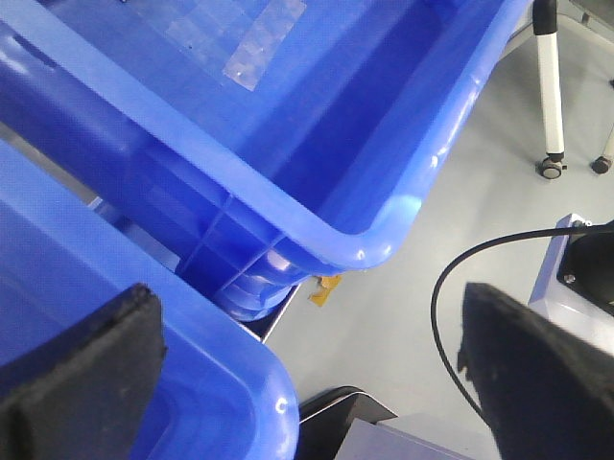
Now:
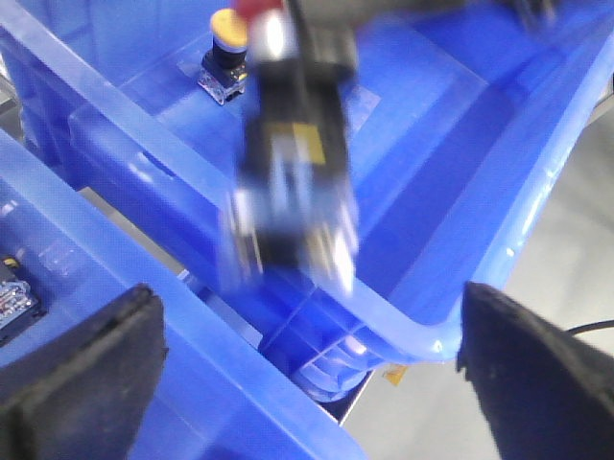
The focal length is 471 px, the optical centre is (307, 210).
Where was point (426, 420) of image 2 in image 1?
[348, 335]
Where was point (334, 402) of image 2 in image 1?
[257, 321]
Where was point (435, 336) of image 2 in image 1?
[358, 245]
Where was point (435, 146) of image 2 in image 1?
[362, 60]
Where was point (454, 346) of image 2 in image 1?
[377, 255]
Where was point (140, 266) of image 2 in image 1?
[15, 173]
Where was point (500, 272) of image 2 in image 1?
[424, 179]
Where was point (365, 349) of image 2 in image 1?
[287, 263]
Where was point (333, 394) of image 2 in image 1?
[256, 312]
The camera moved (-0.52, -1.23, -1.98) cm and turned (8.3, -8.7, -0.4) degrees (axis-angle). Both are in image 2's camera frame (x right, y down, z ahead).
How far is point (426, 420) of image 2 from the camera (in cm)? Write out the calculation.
Match in image 1: (348, 335)
Lens distortion: small
Without the rotation = (348, 335) rotated by (-8.3, 8.7, 0.4) degrees = (425, 417)
Disparity in y = 417 - 420 = -3 px, too small to triangulate
Estimated depth ≈ 111.9 cm
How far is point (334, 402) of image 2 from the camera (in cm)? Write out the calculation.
Match in image 1: (257, 321)
Lens distortion: small
Without the rotation = (257, 321) rotated by (-8.3, 8.7, 0.4) degrees = (327, 395)
Disparity in x = 327 - 334 = -7 px, too small to triangulate
Estimated depth ≈ 31.9 cm
